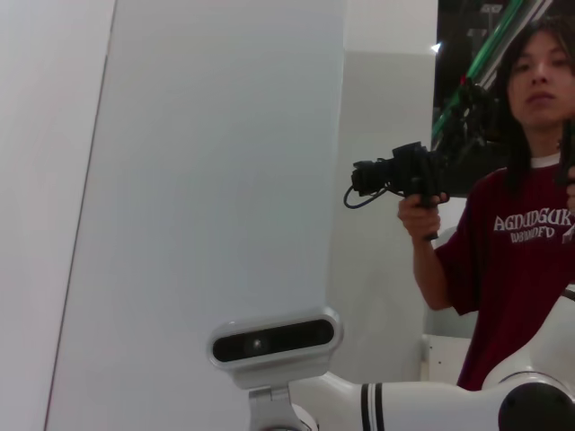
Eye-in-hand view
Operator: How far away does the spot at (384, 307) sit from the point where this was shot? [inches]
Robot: around 73.6 inches
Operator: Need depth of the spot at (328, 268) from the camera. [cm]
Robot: around 83.7 centimetres
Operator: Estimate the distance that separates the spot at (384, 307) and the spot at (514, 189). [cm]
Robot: around 86.7 centimetres
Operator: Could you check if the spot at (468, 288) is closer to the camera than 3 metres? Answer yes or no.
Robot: yes
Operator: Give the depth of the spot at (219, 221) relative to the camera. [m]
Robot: around 0.849 metres
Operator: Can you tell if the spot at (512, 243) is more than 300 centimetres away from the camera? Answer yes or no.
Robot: no
